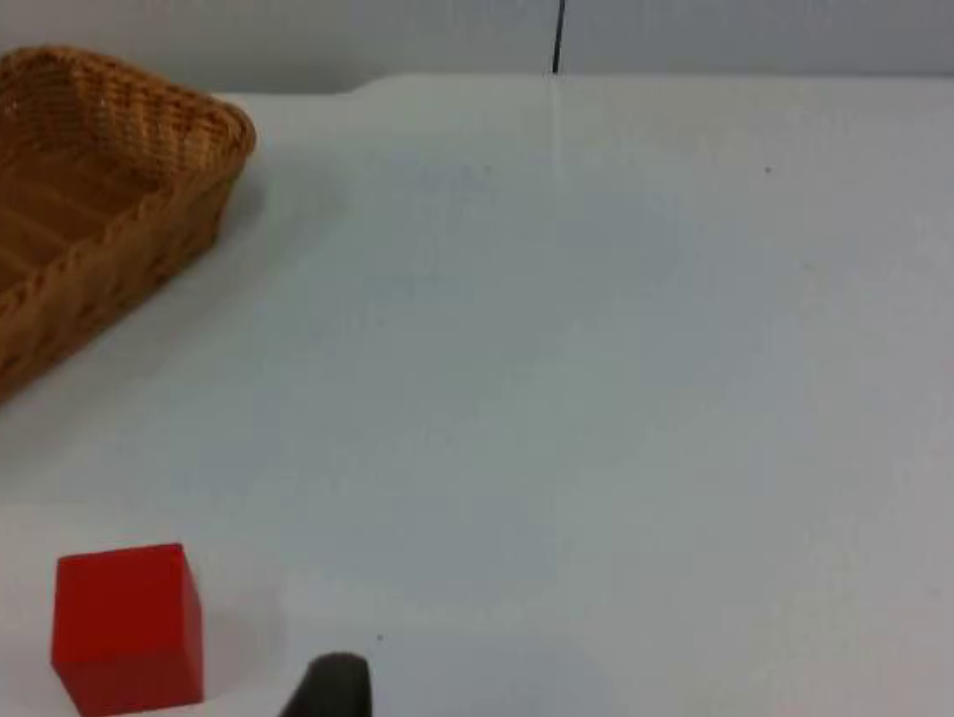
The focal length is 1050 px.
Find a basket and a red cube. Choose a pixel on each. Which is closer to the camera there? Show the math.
Basket: at (74, 286), depth ~ 51.4 cm
Red cube: at (130, 631), depth ~ 39.3 cm
Compare the depths: 39.3 < 51.4
Closer: red cube
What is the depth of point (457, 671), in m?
0.435
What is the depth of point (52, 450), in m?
0.516
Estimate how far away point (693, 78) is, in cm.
73.6
